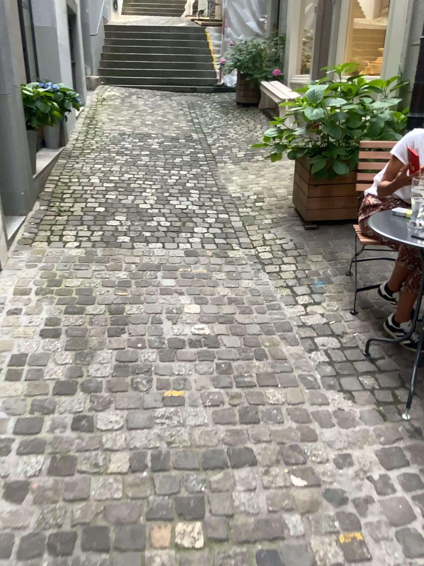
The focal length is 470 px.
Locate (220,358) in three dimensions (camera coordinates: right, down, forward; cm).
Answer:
(5, 40, 230)

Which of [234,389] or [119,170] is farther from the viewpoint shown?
[119,170]

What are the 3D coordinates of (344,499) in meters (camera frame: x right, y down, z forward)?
(0.47, 0.78, 1.64)

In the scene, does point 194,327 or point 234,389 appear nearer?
point 234,389

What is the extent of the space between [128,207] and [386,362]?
2.57m

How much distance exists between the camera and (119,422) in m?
1.88

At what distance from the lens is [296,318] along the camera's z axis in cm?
265

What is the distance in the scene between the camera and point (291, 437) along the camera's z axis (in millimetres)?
1882

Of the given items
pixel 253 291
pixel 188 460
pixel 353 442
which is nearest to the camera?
pixel 188 460

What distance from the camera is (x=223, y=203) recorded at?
4242 millimetres

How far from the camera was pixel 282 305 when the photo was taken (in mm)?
2766

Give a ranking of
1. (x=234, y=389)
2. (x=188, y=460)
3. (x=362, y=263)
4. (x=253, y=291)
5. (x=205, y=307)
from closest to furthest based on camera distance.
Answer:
(x=188, y=460), (x=234, y=389), (x=205, y=307), (x=253, y=291), (x=362, y=263)

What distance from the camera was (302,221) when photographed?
3.73 m

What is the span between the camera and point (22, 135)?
11.8 feet

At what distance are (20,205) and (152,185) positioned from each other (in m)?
1.34

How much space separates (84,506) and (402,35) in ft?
11.9

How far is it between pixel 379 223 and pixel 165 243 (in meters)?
1.83

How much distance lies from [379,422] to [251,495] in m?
0.68

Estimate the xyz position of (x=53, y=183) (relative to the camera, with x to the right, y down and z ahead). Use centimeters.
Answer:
(-153, -90, 455)

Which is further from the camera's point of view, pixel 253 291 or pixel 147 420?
pixel 253 291

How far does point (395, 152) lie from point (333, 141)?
1066 millimetres

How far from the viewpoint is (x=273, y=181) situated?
4.79m

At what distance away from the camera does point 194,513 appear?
5.09 feet
